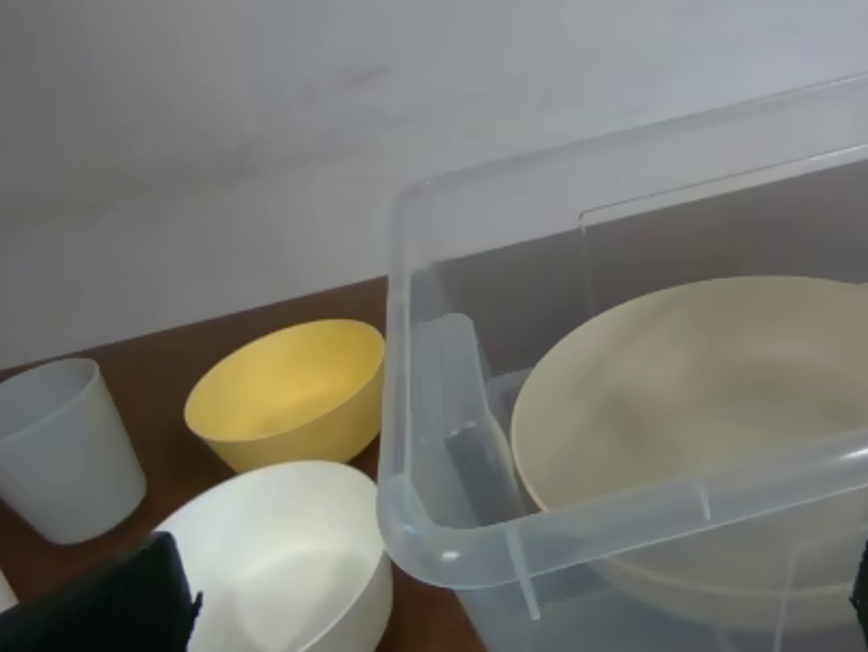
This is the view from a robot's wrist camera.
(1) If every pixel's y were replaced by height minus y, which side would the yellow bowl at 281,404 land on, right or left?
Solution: Left
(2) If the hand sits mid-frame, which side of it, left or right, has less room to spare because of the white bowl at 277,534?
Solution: Left
